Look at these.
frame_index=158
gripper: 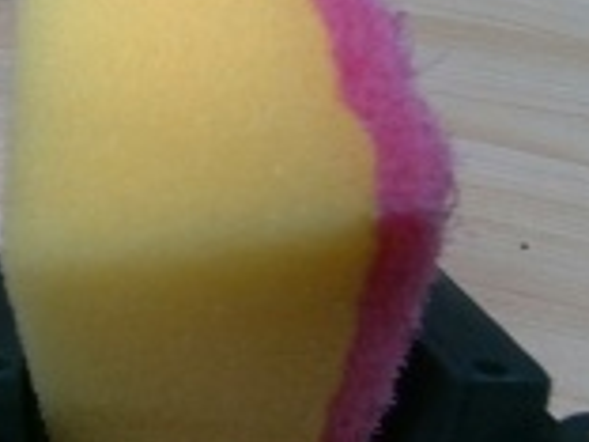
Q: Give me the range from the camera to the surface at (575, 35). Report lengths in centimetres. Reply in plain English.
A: Somewhere near 25.2 cm.
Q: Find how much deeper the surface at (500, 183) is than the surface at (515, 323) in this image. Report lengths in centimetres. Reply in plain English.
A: Close to 2.8 cm.
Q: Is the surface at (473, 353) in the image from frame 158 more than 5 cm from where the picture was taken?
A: yes
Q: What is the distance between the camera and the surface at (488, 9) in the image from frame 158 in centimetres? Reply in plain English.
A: It's roughly 25.8 cm from the lens.
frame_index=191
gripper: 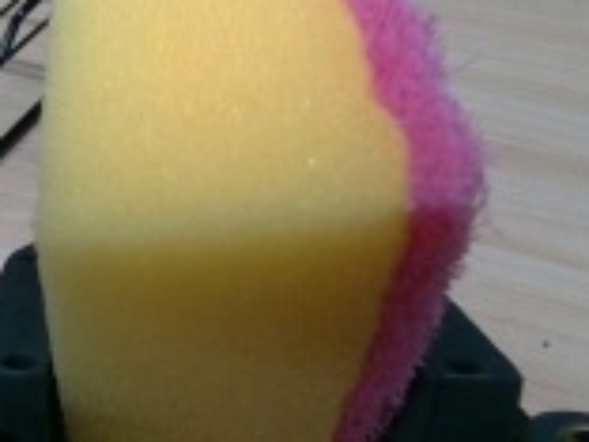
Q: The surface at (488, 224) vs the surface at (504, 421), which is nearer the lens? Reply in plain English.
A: The surface at (504, 421), I think.
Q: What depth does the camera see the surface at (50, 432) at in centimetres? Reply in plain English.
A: Roughly 7.1 cm.
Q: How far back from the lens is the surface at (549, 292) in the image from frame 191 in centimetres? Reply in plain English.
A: It's roughly 24.2 cm from the lens.
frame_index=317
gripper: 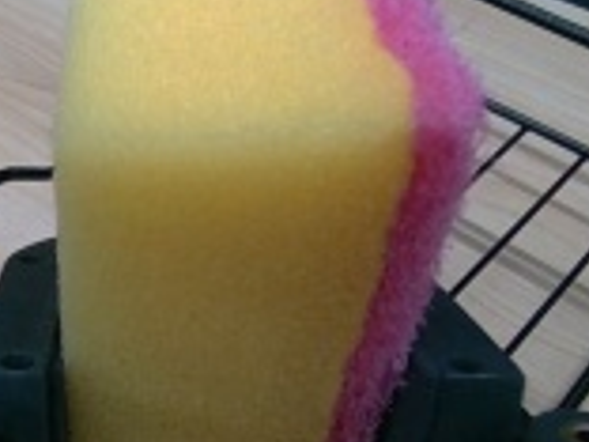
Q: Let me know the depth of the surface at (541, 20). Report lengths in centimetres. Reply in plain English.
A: It's roughly 23.9 cm from the lens.
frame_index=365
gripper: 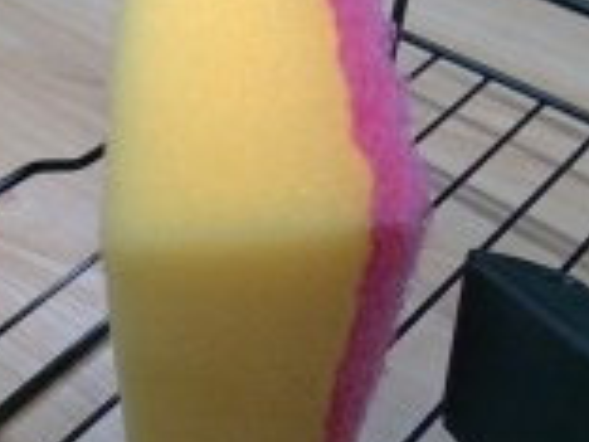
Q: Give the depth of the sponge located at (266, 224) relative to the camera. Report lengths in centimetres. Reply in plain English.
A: Looks like 7.2 cm.
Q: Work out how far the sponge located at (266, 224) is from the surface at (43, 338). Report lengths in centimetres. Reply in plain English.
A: It comes to 17.7 cm.
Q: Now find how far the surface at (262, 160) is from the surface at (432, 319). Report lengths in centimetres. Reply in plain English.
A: ~17.9 cm
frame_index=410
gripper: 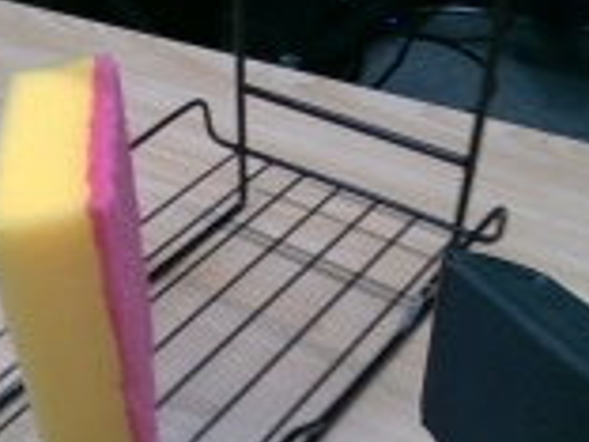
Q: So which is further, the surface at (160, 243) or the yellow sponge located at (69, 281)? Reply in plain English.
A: The surface at (160, 243) is more distant.
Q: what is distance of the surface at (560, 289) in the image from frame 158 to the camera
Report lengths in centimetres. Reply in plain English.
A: Roughly 19.1 cm.
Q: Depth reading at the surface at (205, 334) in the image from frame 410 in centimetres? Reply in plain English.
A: Its depth is about 33.7 cm.
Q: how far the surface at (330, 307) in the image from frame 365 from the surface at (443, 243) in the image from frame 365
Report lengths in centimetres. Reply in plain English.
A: It's about 19.2 cm.
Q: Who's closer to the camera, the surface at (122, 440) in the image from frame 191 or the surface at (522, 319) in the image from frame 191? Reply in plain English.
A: It looks like the surface at (122, 440) in the image from frame 191 is nearer.
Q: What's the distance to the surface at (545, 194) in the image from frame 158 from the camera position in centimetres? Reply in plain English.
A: About 21.0 cm.
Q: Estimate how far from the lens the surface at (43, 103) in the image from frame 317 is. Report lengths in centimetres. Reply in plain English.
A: 29.0 cm, roughly.
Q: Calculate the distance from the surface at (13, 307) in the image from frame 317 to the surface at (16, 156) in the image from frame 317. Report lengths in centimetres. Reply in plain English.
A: About 20.2 cm apart.
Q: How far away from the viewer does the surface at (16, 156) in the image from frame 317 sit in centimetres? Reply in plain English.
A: Roughly 27.0 cm from the viewpoint.
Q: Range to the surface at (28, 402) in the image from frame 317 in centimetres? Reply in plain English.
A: Roughly 7.0 cm.
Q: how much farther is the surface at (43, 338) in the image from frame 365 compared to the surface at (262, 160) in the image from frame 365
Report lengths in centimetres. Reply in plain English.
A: Something like 15.6 cm.
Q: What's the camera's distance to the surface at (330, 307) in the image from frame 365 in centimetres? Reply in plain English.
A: Maybe 7.9 cm.
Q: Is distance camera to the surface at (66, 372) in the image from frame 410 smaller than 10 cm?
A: no
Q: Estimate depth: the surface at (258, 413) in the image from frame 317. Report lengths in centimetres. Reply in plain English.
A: Close to 7.0 cm.
